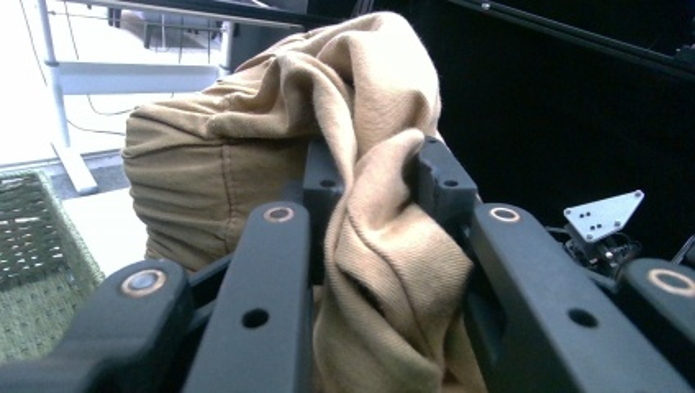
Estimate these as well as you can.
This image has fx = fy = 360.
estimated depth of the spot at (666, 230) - 105 cm
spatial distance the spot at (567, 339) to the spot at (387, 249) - 4 cm
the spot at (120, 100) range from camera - 197 cm
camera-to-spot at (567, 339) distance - 5 cm
